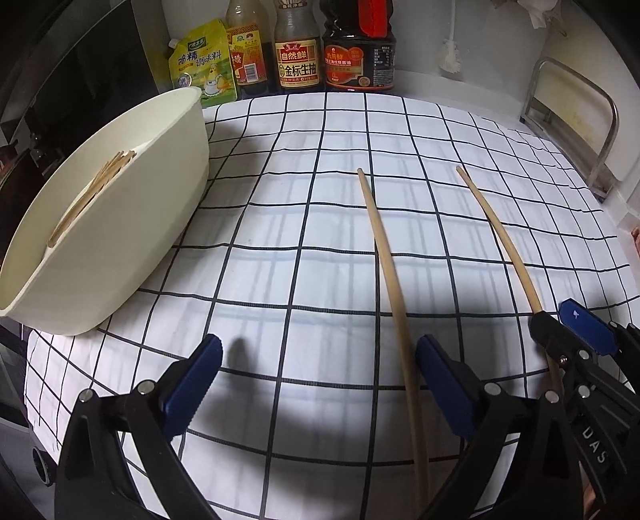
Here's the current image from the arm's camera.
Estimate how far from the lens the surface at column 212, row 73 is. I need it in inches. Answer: The surface at column 212, row 73 sits about 11.4 in away.
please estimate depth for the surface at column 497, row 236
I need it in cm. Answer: Roughly 14.9 cm from the viewpoint.
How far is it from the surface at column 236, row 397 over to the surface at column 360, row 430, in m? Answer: About 0.063 m, straight-line.
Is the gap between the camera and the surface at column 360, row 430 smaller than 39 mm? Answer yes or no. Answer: No
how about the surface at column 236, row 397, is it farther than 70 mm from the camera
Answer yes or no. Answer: Yes
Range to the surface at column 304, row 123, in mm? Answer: It's roughly 240 mm from the lens.
